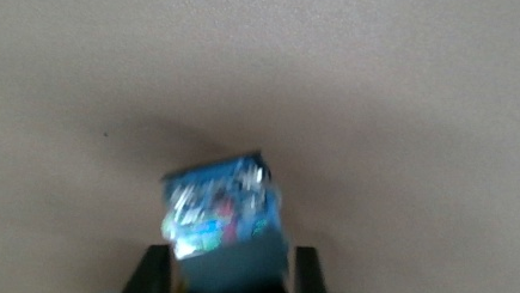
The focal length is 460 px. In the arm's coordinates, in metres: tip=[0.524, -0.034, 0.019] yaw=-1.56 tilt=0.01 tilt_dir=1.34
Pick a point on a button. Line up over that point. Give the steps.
Button: at (220, 218)
Spot straight below the gripper: (234, 274)
Offset right in the picture ≈ -0.003 m
Offset up in the picture ≈ 0.029 m
Picture right, in the arm's axes = (cos(yaw), sin(yaw)) = (cos(-1.56), sin(-1.56)) = (0.011, -1.000)
Picture up, in the arm's axes = (-sin(yaw), cos(yaw)) = (1.000, 0.011)
Move = offset right · picture right + offset up · picture up = -0.003 · (0.011, -1.000) + 0.029 · (1.000, 0.011) = (0.029, 0.003) m
New position = tip + move = (0.524, -0.034) + (0.029, 0.003) = (0.553, -0.031) m
Length of the move = √(0.029² + 0.003²) = 0.029 m
Lined up already (within 0.02 m)? 0.029 ≥ 0.02, so no
